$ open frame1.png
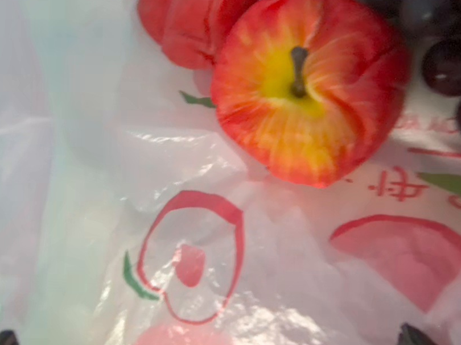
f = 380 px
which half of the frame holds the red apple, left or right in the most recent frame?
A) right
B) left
A) right
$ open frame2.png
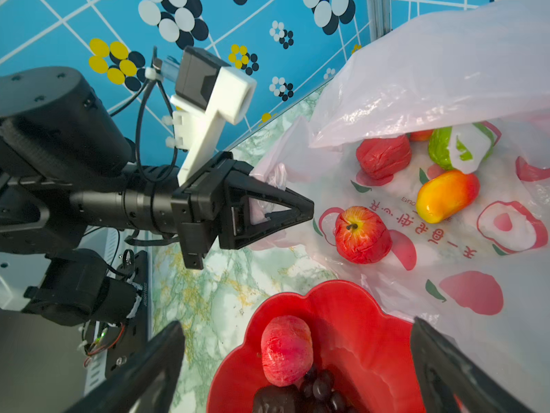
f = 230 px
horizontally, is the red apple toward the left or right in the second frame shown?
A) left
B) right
B) right
